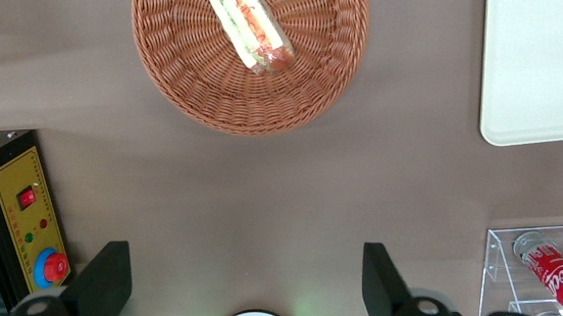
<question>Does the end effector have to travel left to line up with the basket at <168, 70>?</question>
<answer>Yes</answer>
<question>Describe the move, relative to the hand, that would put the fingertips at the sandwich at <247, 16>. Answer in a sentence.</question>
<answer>Reaching the sandwich at <247, 16> means the fingers travel 0.9 inches left, 4.8 inches up and 12.0 inches forward.</answer>
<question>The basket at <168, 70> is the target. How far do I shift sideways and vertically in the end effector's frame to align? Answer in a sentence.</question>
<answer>Aligning the claw with the basket at <168, 70> in the end effector's frame takes 5.2 inches left and 2.3 inches up.</answer>
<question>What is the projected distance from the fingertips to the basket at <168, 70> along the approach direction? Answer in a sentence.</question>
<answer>In the pointing direction, the distance still to close between the jaws and the basket at <168, 70> is 14.9 inches.</answer>
